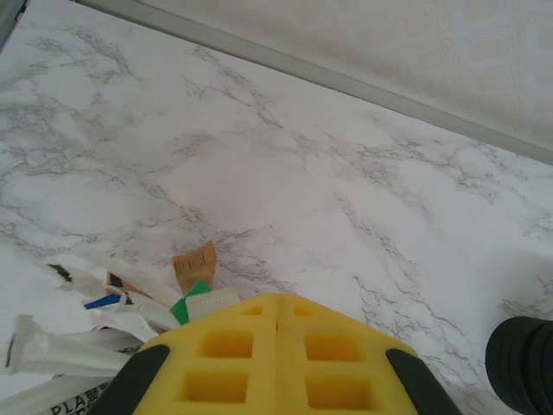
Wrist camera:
Question: So which is further, the spot at pixel (x=465, y=137) or the spot at pixel (x=67, y=227)? Format: JSON
Answer: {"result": "spot at pixel (x=465, y=137)"}

Question: Estimate depth: the spot at pixel (x=549, y=237). Report lengths in inches. A rough figure will do. Format: JSON
Answer: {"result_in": 14}

Question: Depth estimate for the spot at pixel (x=169, y=119), please. Report lengths in inches. A rough figure will do. Format: JSON
Answer: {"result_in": 13}

Question: How long would a straight line from the spot at pixel (x=169, y=119) to the spot at pixel (x=98, y=204) be (inches)? A rough figure will do. Format: JSON
Answer: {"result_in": 4}

Question: Depth to the spot at pixel (x=98, y=204), please. Report lengths in inches. A rough figure will do. Format: JSON
Answer: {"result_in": 12}

